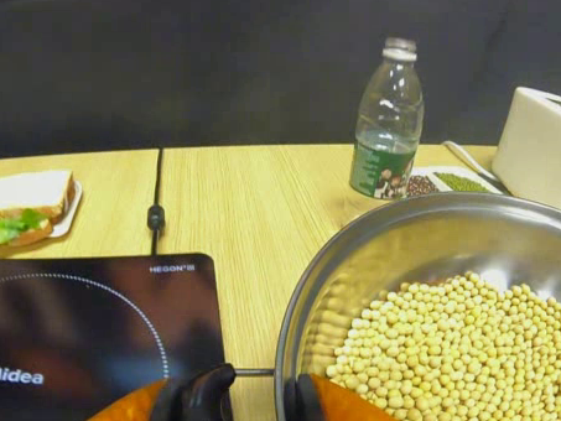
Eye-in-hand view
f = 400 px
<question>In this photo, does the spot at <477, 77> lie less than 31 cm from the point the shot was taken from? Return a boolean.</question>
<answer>False</answer>
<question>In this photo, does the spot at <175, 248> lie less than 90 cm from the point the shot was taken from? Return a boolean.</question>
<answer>True</answer>
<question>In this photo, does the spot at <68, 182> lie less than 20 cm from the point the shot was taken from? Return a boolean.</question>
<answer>False</answer>
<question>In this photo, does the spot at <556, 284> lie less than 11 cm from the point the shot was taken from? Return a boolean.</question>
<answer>False</answer>
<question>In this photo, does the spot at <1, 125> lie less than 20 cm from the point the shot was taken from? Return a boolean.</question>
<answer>False</answer>
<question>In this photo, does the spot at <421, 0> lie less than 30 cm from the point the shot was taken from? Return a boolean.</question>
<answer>False</answer>
